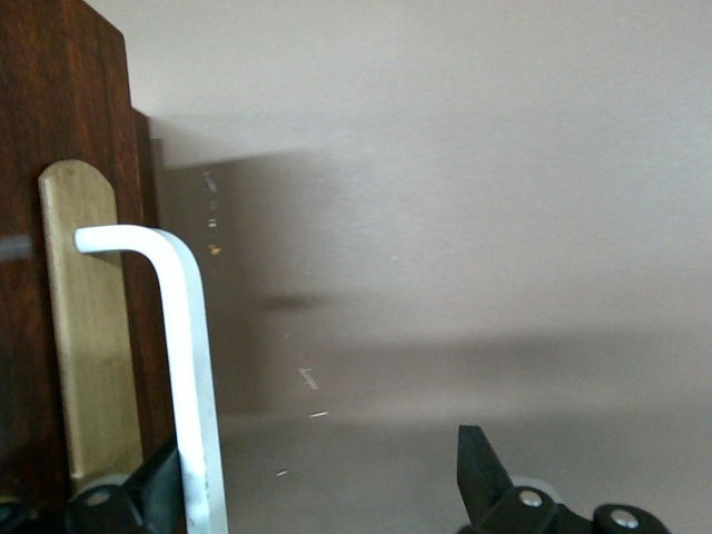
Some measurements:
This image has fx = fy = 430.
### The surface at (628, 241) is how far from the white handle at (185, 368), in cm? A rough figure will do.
About 25 centimeters

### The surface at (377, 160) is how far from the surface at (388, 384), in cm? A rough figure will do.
About 14 centimeters

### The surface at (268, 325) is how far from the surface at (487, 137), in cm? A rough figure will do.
About 18 centimeters

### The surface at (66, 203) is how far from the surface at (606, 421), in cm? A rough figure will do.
About 29 centimeters

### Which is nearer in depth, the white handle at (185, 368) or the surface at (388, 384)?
The white handle at (185, 368)

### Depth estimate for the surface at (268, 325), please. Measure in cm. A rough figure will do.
About 28 centimeters

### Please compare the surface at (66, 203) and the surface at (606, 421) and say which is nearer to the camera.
The surface at (66, 203)

